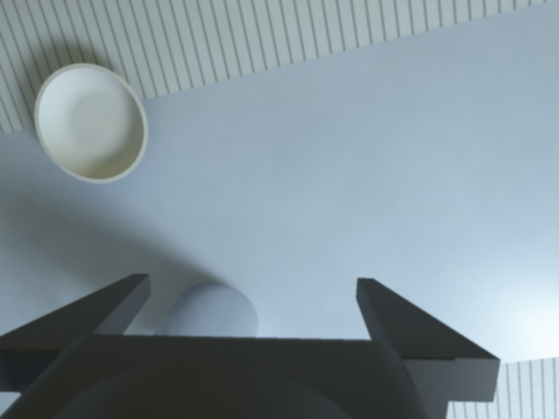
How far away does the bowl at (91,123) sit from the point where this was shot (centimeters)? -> approximately 26.7 cm
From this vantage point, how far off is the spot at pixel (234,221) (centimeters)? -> approximately 28.3 cm
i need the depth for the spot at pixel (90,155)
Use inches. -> approximately 10.8 in
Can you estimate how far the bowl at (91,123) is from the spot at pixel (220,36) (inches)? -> approximately 4.4 in
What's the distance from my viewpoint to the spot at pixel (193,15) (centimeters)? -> approximately 24.6 cm
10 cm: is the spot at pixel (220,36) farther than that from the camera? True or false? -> true
